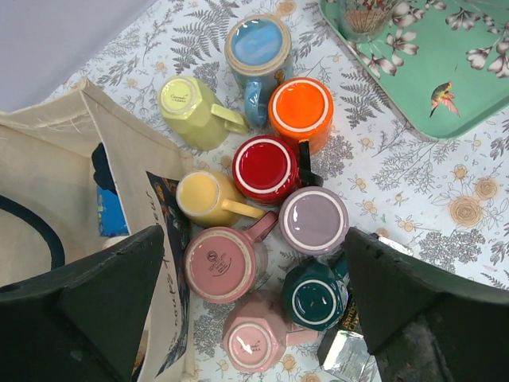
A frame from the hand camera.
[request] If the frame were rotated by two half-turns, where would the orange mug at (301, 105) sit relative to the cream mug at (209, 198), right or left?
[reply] right
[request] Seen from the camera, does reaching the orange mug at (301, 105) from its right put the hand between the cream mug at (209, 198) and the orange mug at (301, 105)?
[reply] no
